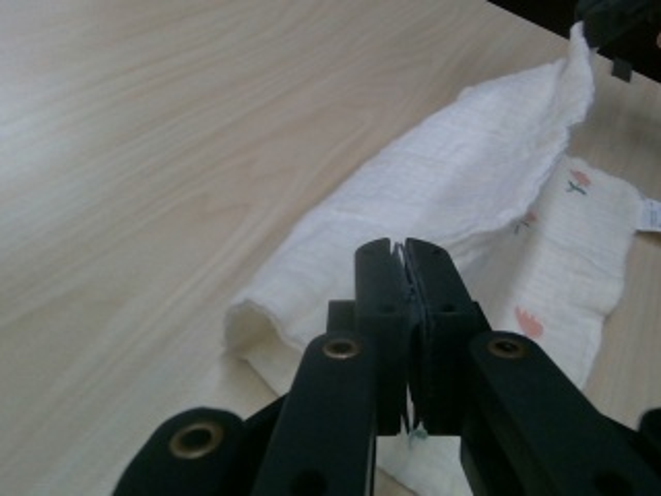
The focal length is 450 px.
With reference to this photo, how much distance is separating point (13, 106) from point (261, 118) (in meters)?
0.138

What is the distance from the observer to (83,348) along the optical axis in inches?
7.28

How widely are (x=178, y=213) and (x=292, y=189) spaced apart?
6.3 cm

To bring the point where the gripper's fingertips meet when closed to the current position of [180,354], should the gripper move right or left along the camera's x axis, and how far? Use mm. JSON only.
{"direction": "left", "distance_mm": 78}

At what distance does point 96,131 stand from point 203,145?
59 millimetres

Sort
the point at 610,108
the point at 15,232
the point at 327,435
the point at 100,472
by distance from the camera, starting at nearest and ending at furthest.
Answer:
the point at 327,435 < the point at 100,472 < the point at 15,232 < the point at 610,108

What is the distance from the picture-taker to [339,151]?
28.8 centimetres

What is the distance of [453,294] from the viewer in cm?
8.3

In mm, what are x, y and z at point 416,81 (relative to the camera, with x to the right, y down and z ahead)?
(70, -135, 360)

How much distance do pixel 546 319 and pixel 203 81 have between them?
10.31 inches

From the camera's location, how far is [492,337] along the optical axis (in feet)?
0.240

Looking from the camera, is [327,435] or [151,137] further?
[151,137]

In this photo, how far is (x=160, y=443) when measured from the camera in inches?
2.25

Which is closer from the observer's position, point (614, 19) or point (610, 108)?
point (614, 19)

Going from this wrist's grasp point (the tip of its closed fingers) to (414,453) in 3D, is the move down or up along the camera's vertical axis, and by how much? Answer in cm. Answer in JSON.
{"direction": "down", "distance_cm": 7.7}

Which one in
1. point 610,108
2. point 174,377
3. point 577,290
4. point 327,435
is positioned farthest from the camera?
point 610,108

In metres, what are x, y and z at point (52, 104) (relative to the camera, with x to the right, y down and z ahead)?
(-0.161, -0.083, 0.268)

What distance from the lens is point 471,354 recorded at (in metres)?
0.069

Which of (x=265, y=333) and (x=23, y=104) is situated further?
(x=23, y=104)

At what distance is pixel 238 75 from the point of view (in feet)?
1.050

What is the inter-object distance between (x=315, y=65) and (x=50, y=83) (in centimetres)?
17.6

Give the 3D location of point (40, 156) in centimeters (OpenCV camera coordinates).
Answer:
(-15.2, -4.8, 24.2)

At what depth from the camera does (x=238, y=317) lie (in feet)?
0.623

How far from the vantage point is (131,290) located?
0.204 metres

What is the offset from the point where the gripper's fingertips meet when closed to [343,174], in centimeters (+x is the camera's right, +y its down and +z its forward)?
(-0.8, -5.2, 16.2)

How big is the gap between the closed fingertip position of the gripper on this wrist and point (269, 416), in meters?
0.055

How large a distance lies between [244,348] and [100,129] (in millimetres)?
160
